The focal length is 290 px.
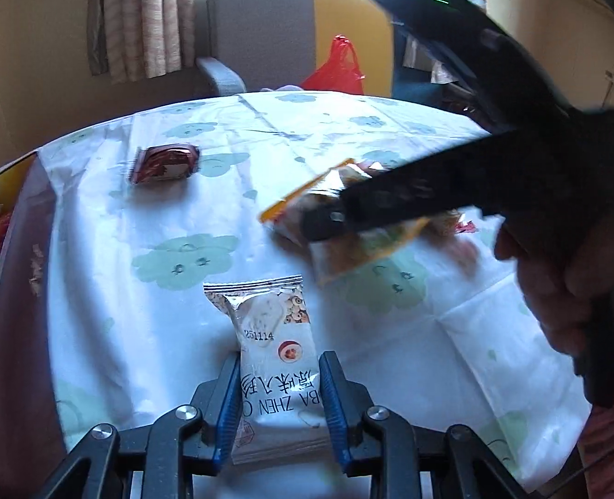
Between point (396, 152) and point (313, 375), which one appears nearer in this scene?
point (313, 375)

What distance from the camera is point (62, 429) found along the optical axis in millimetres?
75

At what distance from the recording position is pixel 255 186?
227 mm

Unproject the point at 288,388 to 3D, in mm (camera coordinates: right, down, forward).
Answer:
(-6, 53, 100)

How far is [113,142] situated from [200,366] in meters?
0.310

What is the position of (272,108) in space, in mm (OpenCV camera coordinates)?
(-45, -202, 368)

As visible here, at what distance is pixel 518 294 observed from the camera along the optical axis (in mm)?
181

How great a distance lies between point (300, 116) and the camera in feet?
1.171

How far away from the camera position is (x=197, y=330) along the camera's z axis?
0.130 metres

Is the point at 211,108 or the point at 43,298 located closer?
the point at 43,298

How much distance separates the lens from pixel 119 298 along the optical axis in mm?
129

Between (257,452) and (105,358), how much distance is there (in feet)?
0.275

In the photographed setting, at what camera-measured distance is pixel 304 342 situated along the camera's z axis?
0.364 ft

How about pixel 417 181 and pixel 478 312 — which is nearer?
pixel 417 181

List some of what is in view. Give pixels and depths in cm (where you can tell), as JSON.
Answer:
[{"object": "maroon box", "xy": [17, 330]}, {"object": "red plastic bag", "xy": [340, 69], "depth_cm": 65.1}, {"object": "dark red wrapped snack", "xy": [165, 163], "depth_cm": 20.9}, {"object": "white snack packet", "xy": [273, 353], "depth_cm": 10.6}]

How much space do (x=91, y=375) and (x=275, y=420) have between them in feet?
0.311

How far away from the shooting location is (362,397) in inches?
3.23

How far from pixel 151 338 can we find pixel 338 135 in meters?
0.298
